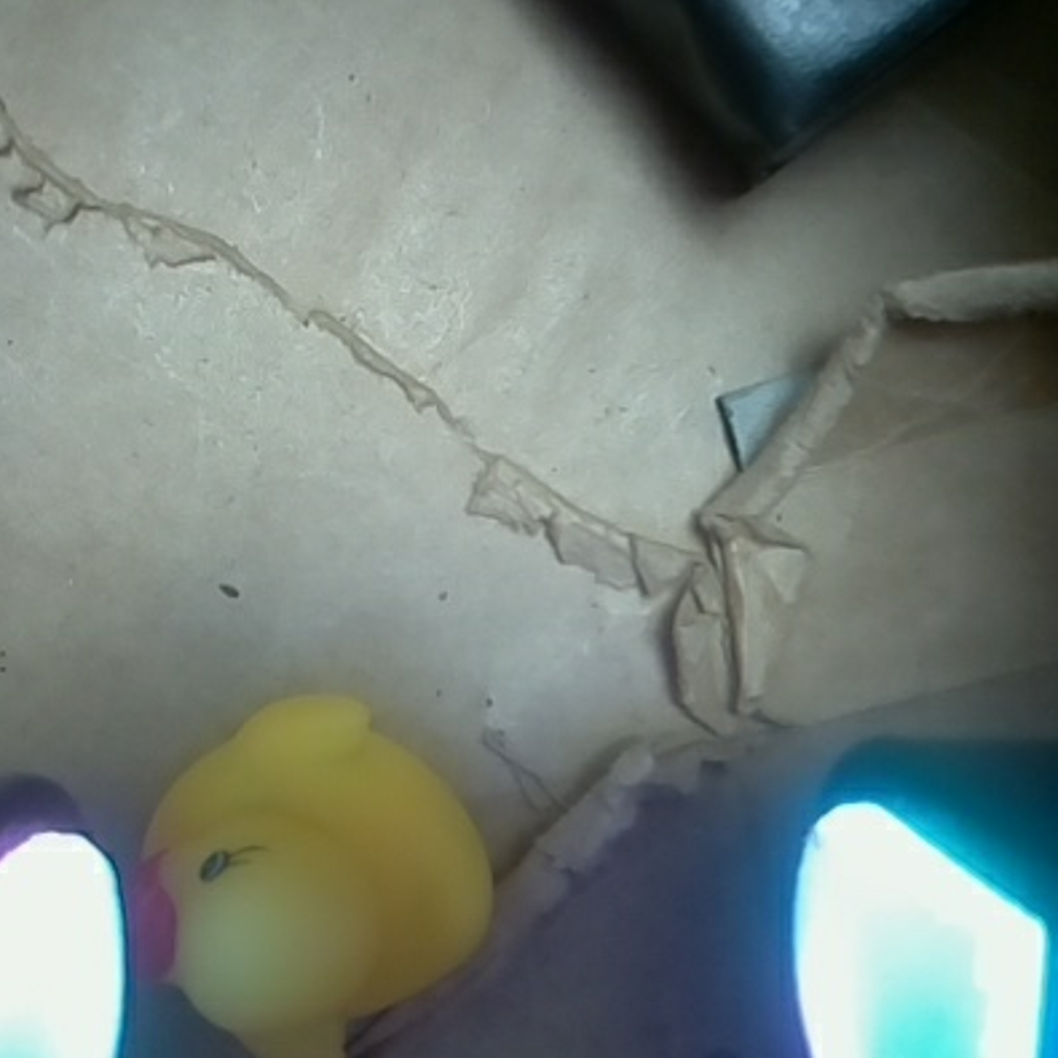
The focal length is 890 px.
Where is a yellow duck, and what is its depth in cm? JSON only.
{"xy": [312, 885], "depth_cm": 7.3}
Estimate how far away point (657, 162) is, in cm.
10.0
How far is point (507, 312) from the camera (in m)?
0.099
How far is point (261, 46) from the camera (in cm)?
9.8
